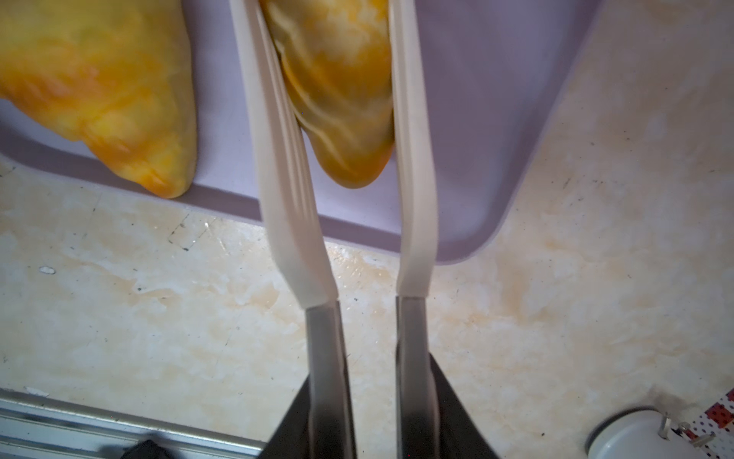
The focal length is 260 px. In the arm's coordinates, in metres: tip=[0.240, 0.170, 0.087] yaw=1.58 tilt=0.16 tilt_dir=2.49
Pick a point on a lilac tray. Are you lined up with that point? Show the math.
Lilac tray: pixel (500, 50)
Where the gripper would land: (357, 263)
Offset right in the image ≈ 0.074 m
Offset up in the image ≈ 0.112 m
Image right, in the arm's axes = (cos(yaw), sin(yaw)) = (cos(1.58), sin(1.58)) = (-0.009, 1.000)
Image up, in the arm's axes = (-sin(yaw), cos(yaw)) = (-1.000, -0.009)
Move = offset right × image right + offset up × image up = 0.074 × (-0.009, 1.000) + 0.112 × (-1.000, -0.009) = (-0.113, 0.073) m
Goal = tip + move = (0.240, 0.170) + (-0.113, 0.073) = (0.127, 0.243) m
Distance to move = √((-0.113)² + 0.073²) = 0.135 m
Lined up (within 0.02 m)? 0.135 ≥ 0.02, so no
